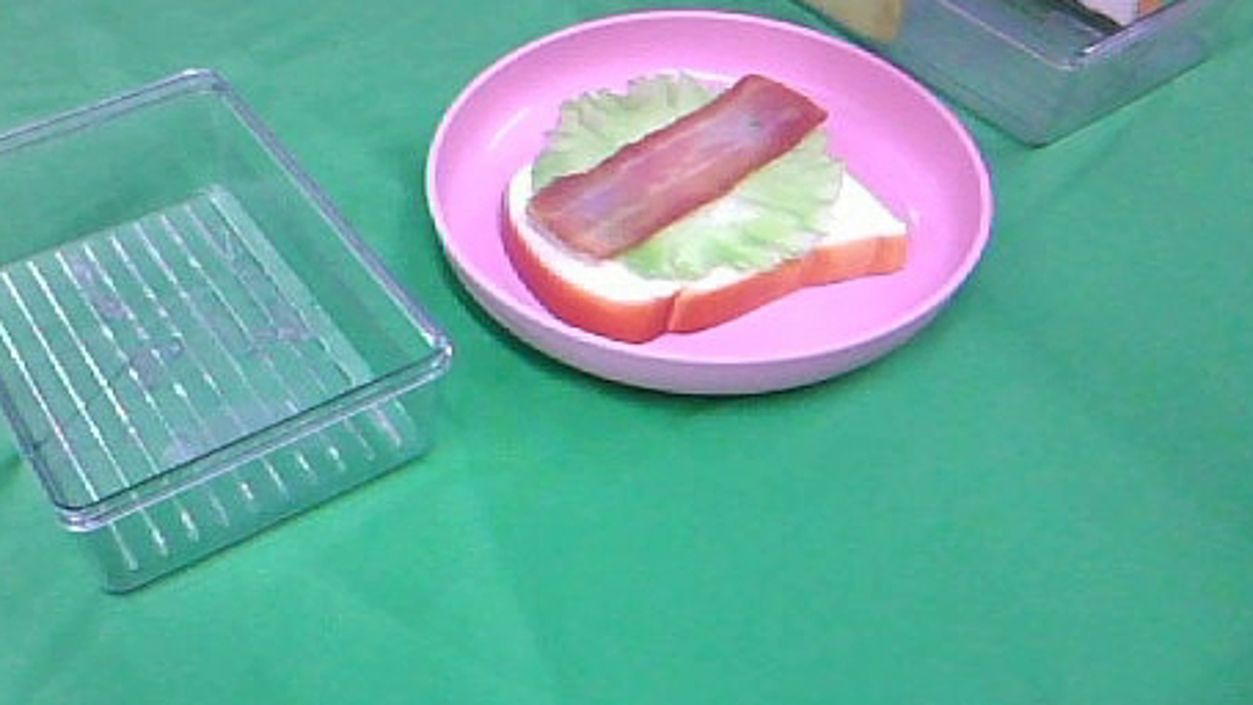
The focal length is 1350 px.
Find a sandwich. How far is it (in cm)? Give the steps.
Pixel: (681, 202)
Edge pixels: (506, 254), (830, 154)
Apparent size = √((830 - 506)² + (254 - 154)²) = 339 px
Real size ≈ 13.0 cm
Distance = focal length · real size / apparent size = 1350 · 13.0 / 339 = 51.8 cm
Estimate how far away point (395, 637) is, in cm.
42.1
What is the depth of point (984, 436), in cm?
46.9
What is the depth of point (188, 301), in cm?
52.0
